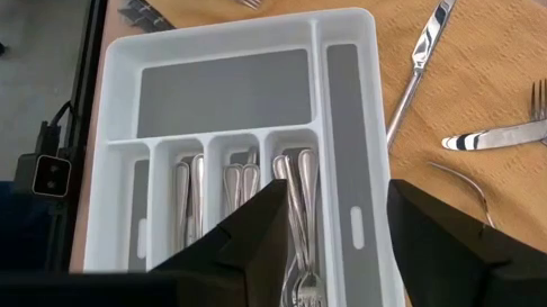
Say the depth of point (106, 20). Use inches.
19.6
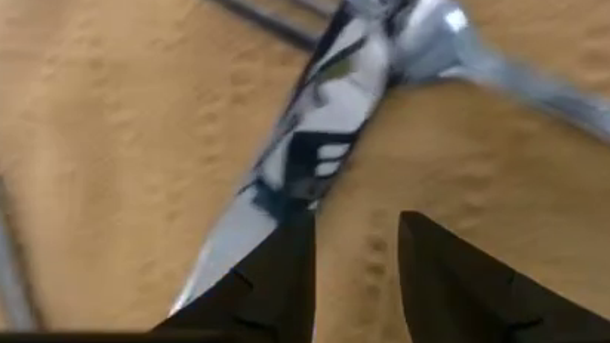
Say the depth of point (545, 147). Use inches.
3.9
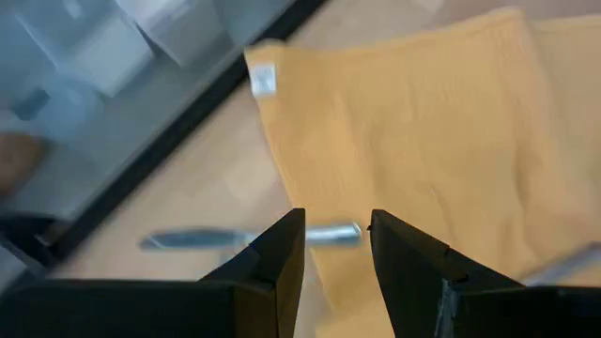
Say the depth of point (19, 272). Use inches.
11.2
